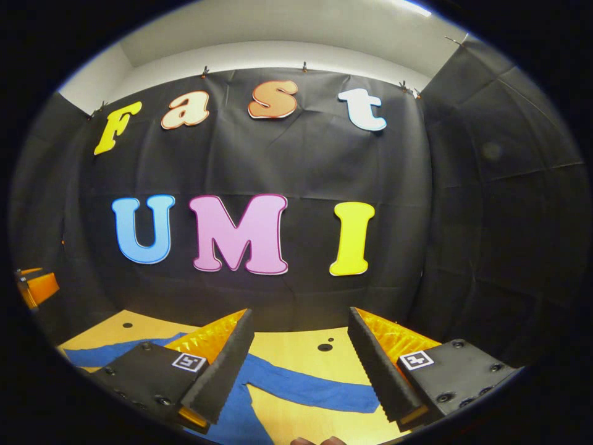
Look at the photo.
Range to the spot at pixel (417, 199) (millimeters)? Approx. 718 mm.
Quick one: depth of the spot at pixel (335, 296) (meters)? Approx. 0.71 m.
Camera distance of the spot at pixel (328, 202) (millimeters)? Approx. 689 mm.
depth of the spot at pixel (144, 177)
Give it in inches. Approx. 24 in.
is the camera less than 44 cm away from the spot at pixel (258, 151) No.
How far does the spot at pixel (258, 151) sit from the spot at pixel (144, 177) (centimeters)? Approx. 48 cm.
